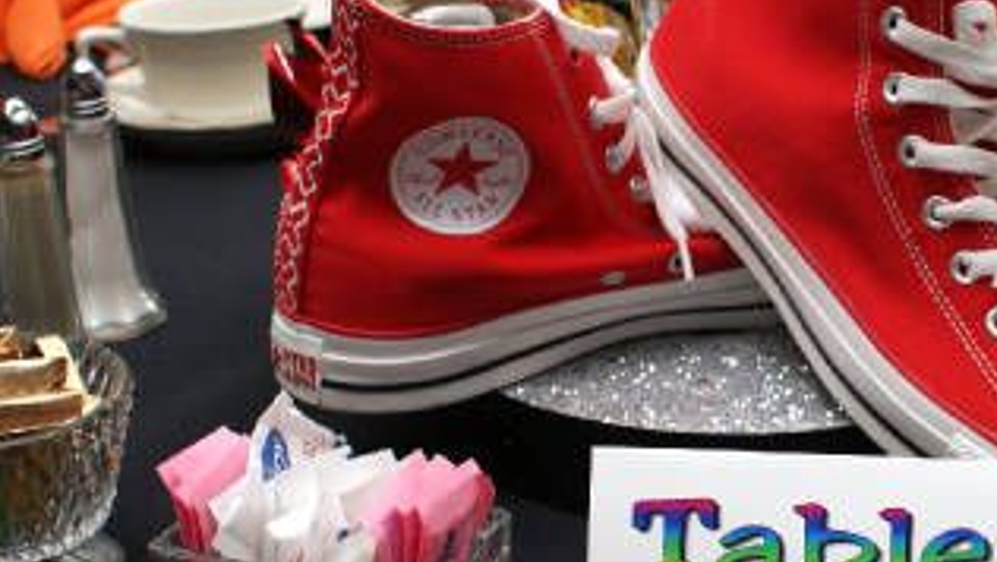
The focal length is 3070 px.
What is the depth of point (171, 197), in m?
1.311
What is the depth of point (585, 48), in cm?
100.5
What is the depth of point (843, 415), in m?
1.002
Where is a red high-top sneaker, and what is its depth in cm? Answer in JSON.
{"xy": [938, 209], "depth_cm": 98.7}
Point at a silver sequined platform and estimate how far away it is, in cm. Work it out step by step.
Pixel: (692, 386)
Edges: (512, 386), (825, 389)
Span in pixels = sqrt((825 - 512)^2 + (389 - 386)^2) = 313 px
Real span ≈ 10.3 cm
Distance = focal length * real span / span in pixels = 3070 * 10.3 / 313 = 101.0 cm
